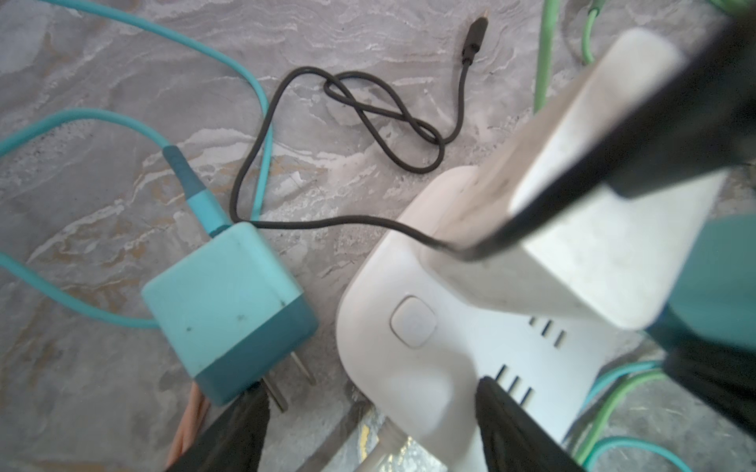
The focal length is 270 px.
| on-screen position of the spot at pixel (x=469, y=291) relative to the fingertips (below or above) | above |
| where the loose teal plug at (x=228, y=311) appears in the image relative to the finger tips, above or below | above |
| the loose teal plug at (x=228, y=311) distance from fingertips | 5.5 cm |
